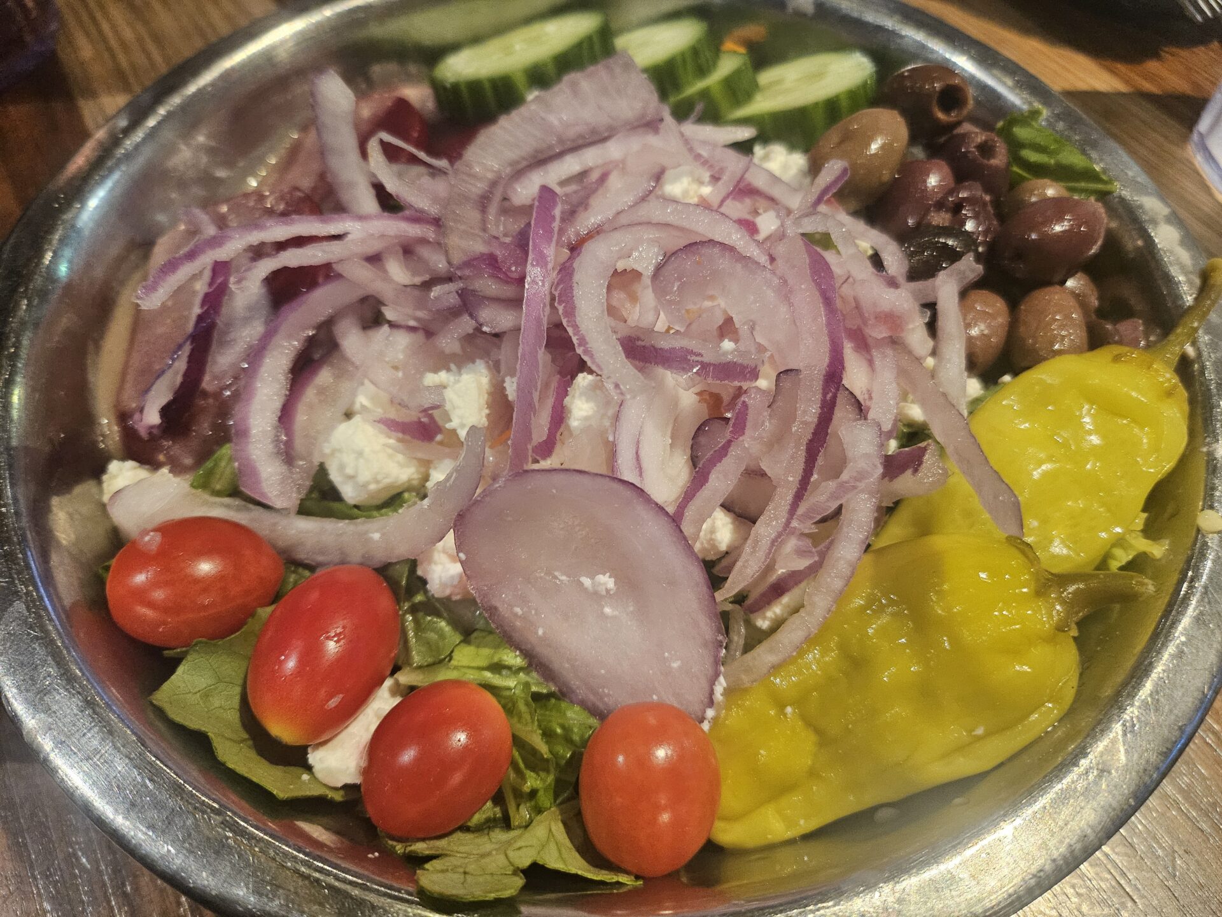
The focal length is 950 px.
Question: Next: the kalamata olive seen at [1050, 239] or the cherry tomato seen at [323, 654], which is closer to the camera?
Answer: The cherry tomato, by the look of it.

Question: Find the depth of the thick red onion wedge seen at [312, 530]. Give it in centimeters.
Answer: 14.9cm from the camera.

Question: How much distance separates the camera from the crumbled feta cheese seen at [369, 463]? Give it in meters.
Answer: 0.154m or so.

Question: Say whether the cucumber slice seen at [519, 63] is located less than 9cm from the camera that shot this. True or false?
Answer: False.

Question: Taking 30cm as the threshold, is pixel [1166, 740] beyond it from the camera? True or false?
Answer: False.

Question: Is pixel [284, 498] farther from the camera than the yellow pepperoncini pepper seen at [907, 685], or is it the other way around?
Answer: The farther one is pixel [284, 498].

